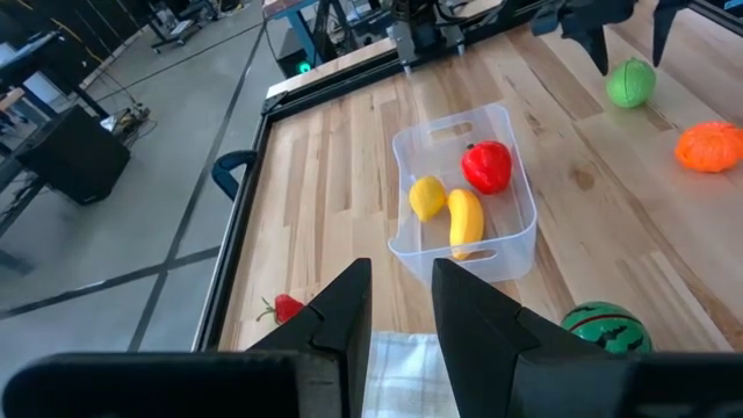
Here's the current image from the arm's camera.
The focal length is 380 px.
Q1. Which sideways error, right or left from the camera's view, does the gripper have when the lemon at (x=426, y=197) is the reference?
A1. Left

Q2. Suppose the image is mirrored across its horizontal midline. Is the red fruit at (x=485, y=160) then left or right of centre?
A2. Right

